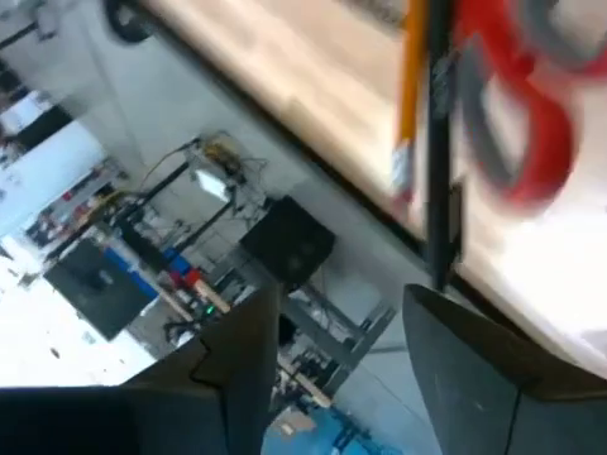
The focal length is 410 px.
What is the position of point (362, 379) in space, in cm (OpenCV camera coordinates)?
(54.0, 140.2, 374.3)

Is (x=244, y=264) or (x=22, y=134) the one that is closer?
(x=244, y=264)

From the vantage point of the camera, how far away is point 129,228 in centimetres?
301.7

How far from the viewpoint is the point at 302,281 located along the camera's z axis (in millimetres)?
2749

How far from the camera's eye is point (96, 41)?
327.9 cm

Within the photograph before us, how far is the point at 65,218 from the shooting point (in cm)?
463.3

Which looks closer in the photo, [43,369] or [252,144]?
[252,144]

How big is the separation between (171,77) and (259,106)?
2.677m

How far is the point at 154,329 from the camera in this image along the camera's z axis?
350.3cm

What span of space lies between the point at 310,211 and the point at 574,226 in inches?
100.79

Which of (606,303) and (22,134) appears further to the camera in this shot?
(22,134)

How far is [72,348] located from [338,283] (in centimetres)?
281.8

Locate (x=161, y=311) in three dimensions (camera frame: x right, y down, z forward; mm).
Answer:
(-1173, 694, 3366)

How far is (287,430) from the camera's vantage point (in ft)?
12.789

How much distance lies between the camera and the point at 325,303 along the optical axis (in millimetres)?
3310

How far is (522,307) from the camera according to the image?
396 mm

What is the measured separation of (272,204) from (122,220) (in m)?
1.108
